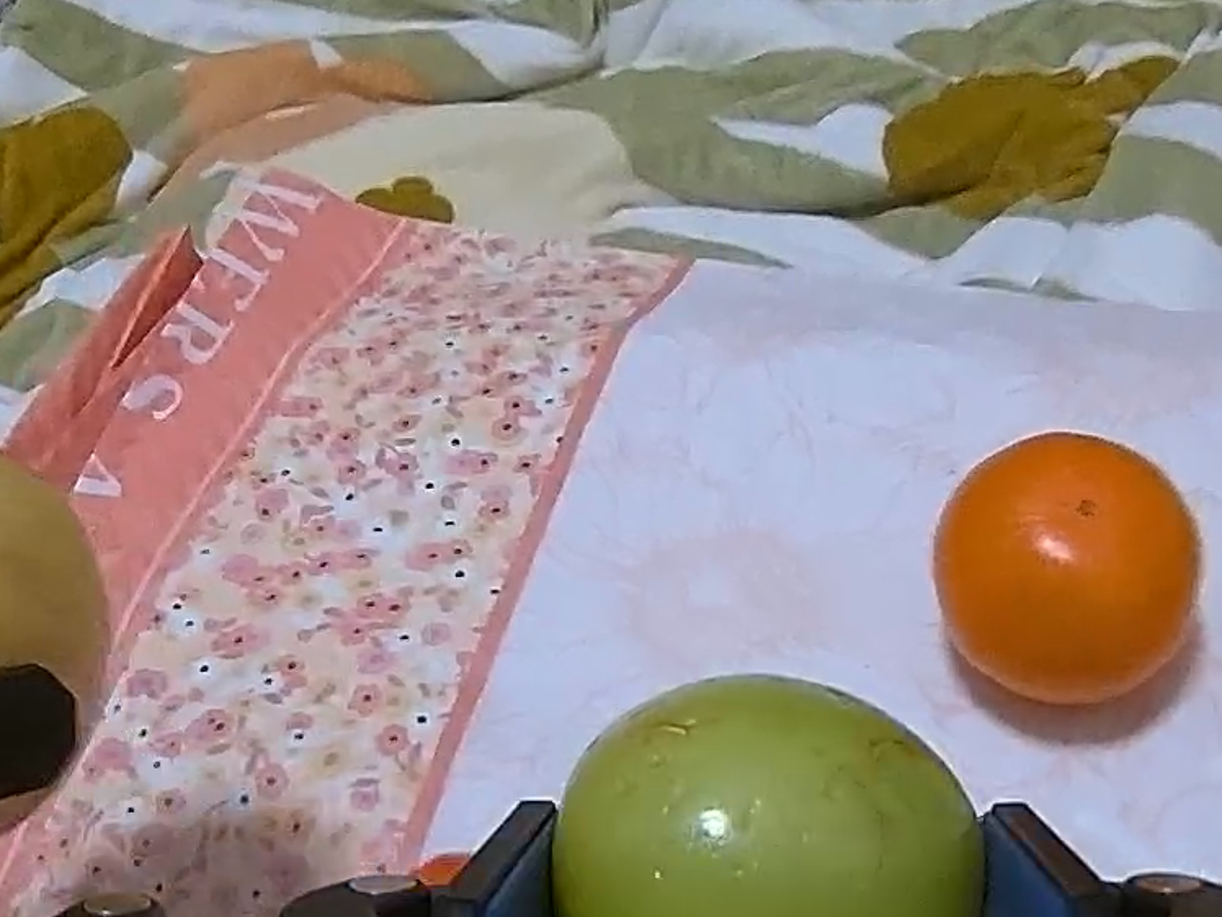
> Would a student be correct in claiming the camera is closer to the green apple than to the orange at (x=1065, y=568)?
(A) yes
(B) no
A
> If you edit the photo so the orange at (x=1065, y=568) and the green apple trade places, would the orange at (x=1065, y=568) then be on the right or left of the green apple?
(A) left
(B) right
A
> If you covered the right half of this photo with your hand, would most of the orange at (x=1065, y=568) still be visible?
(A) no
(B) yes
A
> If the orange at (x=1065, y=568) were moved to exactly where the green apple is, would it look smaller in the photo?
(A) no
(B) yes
A
